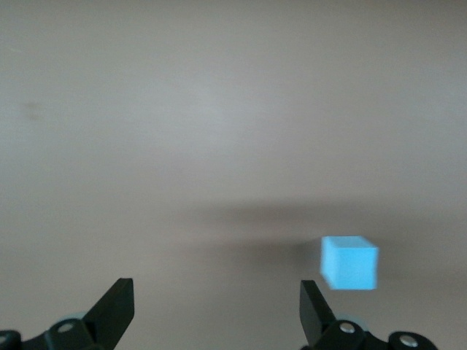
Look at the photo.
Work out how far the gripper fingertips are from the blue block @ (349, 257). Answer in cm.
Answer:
27.2
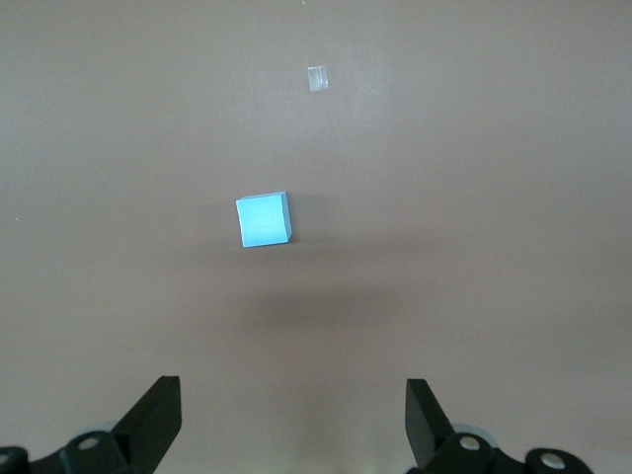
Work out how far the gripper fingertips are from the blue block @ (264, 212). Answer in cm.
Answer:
33.8
